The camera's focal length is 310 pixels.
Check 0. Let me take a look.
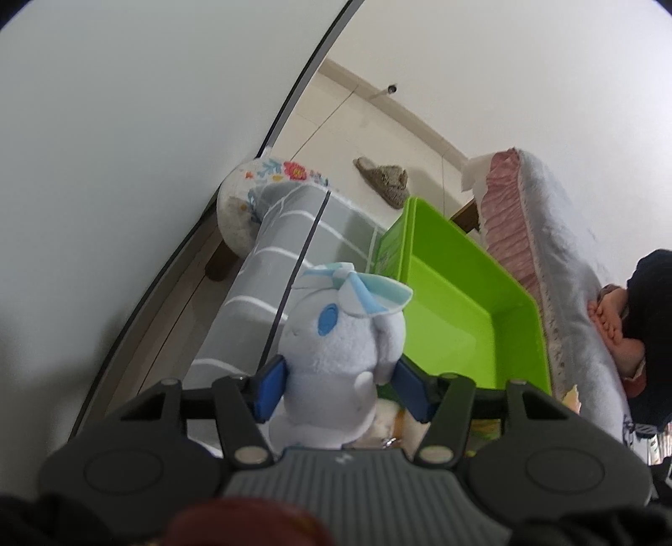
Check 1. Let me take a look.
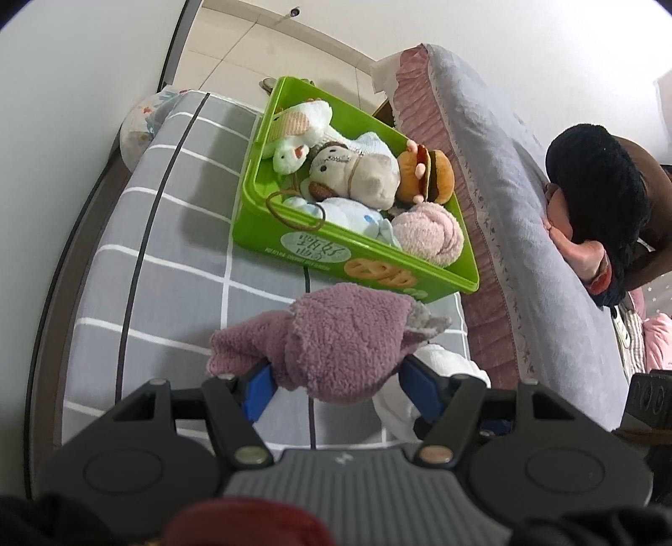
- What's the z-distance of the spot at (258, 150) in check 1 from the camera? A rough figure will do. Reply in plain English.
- I'd say 21cm.
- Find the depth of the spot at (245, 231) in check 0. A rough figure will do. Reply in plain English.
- I'd say 44cm.
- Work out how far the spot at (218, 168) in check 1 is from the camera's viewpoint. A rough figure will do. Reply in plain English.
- Depth: 26cm.
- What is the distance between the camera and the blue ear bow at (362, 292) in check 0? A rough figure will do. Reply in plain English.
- 13cm from the camera.
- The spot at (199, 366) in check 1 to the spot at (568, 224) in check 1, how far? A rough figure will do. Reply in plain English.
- Best guess: 72cm.
